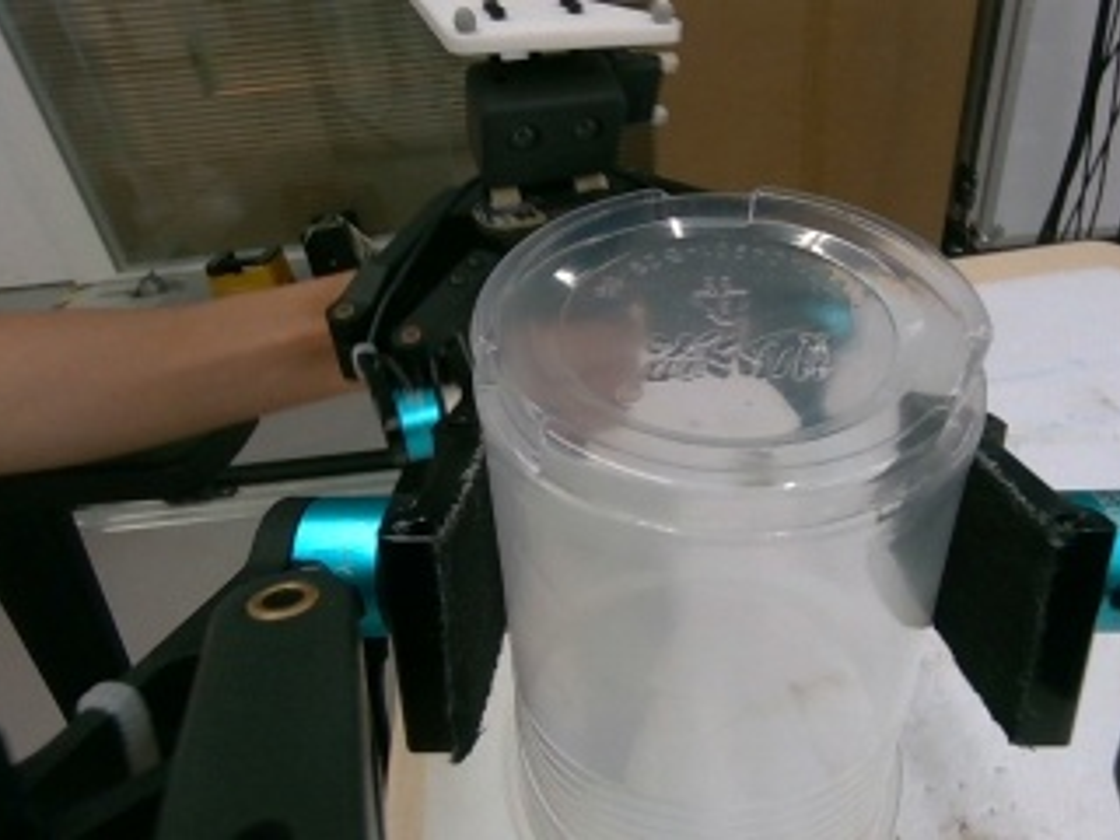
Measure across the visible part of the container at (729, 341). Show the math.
Real size ≈ 4.7 cm
Edges: (498, 516), (953, 516)
Apparent size = 953 − 498 = 455 px
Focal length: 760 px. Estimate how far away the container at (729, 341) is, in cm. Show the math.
Depth = focal length × real size ÷ apparent size = 760 × 4.7 ÷ 455 = 7.9 cm
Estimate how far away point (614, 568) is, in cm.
7.4
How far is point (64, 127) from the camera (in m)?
1.944
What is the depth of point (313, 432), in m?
1.474
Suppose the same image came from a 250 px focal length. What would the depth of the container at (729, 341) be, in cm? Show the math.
Depth = focal length × real size ÷ apparent size = 250 × 4.7 ÷ 455 = 2.6 cm
